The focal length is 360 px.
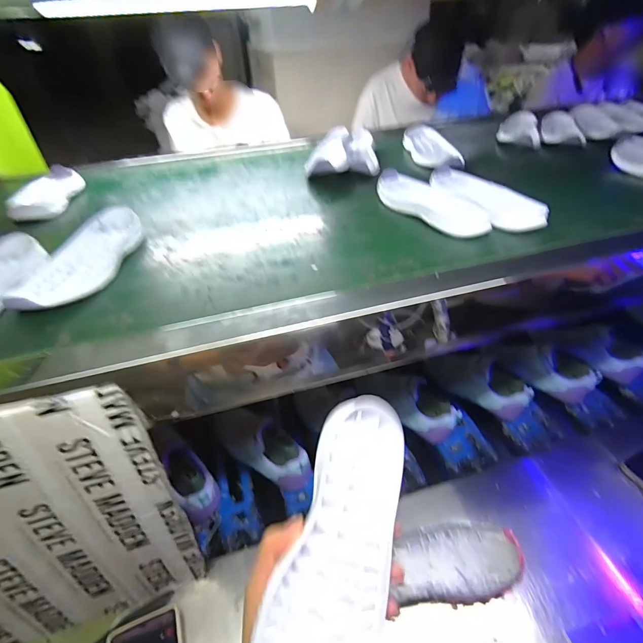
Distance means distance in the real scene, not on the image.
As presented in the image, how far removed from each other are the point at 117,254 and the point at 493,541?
2.076ft

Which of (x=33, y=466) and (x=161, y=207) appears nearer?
(x=33, y=466)

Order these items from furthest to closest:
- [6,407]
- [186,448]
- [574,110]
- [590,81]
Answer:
[590,81] > [574,110] > [186,448] > [6,407]

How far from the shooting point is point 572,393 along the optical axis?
699 millimetres

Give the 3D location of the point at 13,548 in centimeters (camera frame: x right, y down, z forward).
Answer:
(-31.3, 23.1, 36.4)

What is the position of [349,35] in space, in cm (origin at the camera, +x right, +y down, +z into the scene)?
(11.2, -114.0, 143.2)

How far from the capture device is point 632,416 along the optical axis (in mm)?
710

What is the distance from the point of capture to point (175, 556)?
436 millimetres

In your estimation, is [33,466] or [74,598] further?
[74,598]

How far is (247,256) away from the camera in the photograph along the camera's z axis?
464mm

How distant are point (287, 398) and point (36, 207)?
0.552 m

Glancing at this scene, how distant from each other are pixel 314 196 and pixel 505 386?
0.489m

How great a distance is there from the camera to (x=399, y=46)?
4.689 ft

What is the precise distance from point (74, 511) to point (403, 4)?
179.4 cm

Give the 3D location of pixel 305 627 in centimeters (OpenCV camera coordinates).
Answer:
(-1.1, 21.0, 24.7)

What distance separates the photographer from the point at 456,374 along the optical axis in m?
0.713

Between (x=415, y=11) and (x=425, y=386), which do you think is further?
(x=415, y=11)

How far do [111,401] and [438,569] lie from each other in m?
0.434

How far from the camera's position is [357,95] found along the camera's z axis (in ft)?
5.207

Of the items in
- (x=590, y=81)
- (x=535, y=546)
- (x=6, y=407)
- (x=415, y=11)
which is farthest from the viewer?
(x=590, y=81)

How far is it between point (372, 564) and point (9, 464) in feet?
1.059

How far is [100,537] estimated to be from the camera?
1.271 feet

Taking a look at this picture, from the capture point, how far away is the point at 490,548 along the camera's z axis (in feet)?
1.565
